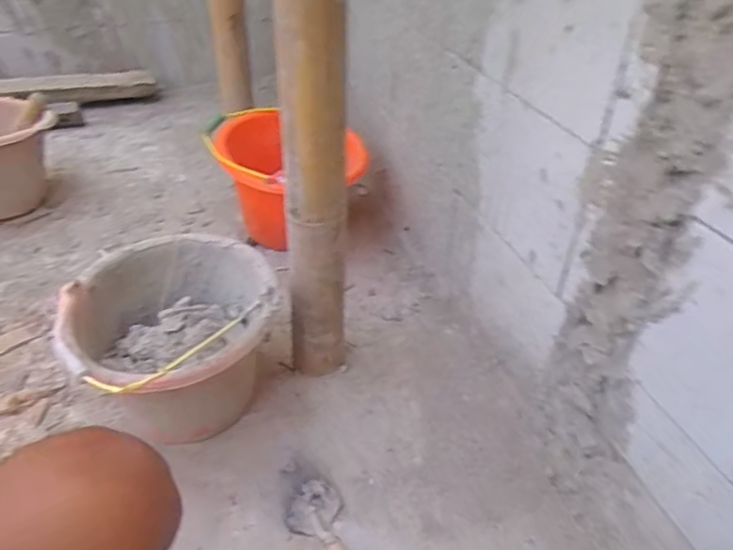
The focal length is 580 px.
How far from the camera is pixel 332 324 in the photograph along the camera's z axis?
0.87m

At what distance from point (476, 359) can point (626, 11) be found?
573mm

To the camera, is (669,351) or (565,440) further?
(565,440)

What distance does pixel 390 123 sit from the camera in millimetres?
1254

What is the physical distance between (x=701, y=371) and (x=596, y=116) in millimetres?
287

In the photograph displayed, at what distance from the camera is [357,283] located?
1.13 meters

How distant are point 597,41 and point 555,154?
13.7 centimetres

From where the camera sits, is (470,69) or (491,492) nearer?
(491,492)

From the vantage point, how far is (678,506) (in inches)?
24.17

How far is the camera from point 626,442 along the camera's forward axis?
0.68 m

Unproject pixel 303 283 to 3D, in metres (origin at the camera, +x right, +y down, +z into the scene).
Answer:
(-0.090, 0.013, 0.823)

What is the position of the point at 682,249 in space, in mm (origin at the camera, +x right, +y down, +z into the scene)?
(305, -25, 559)

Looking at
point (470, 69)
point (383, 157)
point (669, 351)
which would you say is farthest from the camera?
point (383, 157)

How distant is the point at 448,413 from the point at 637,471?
0.28 m

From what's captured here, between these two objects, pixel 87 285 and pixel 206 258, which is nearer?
pixel 87 285

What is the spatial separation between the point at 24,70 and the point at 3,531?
6.064ft

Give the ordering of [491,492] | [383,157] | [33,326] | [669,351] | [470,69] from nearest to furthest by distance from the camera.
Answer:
[669,351] → [491,492] → [470,69] → [33,326] → [383,157]

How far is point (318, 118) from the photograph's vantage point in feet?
2.19

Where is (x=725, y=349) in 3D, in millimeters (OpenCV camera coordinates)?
(331, 69, 534)

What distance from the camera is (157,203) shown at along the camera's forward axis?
4.573 feet

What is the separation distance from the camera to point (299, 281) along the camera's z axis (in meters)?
0.82

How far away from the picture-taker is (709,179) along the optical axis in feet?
1.68

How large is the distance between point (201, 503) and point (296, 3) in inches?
24.03
